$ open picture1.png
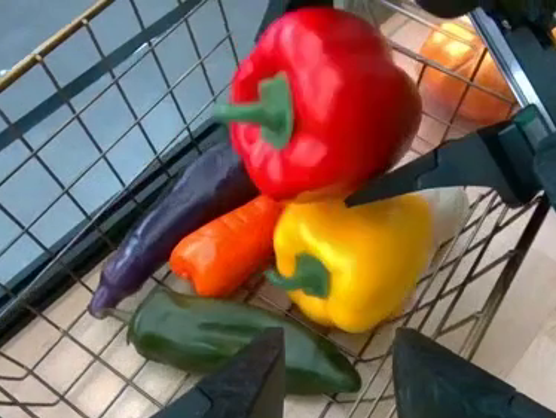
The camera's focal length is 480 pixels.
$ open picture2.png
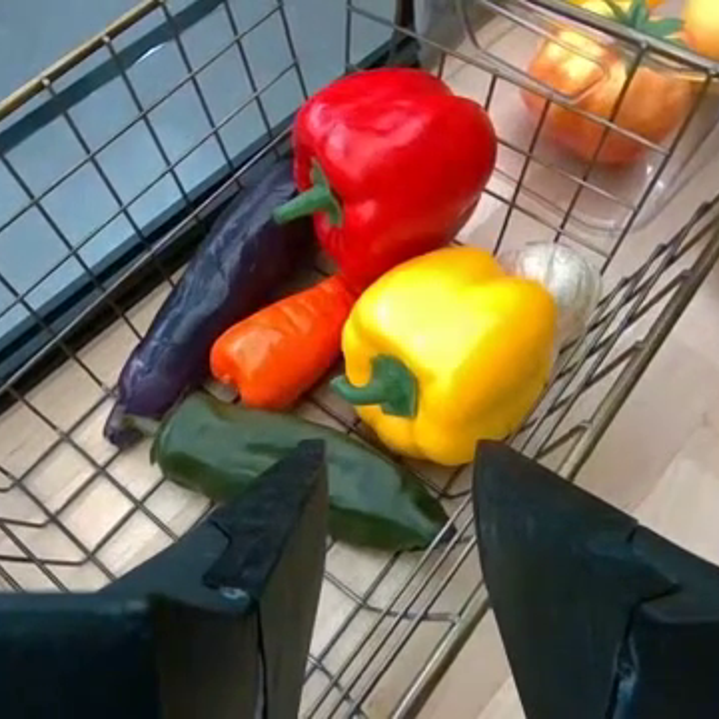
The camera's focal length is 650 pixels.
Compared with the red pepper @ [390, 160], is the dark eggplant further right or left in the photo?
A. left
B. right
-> A
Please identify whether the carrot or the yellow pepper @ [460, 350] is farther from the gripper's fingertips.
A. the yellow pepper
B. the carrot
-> B
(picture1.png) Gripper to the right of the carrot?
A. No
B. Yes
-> B
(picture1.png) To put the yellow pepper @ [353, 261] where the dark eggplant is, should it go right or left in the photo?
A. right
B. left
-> B
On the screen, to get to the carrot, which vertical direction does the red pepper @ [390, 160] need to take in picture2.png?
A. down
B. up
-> A
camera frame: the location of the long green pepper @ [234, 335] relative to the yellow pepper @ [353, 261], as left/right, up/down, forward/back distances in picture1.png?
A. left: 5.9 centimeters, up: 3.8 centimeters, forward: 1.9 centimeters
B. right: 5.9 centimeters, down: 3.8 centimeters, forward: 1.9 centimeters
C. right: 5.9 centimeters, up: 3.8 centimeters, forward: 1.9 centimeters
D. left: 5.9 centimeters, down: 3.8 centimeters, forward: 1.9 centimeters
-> D
